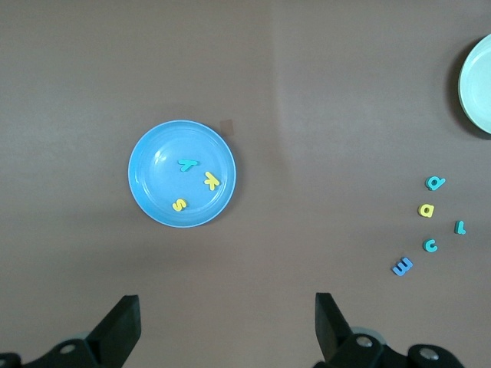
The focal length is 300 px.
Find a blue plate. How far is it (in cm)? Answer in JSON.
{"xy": [161, 180], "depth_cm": 56.5}
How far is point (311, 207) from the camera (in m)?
0.58
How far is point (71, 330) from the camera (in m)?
0.60
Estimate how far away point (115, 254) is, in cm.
58.4
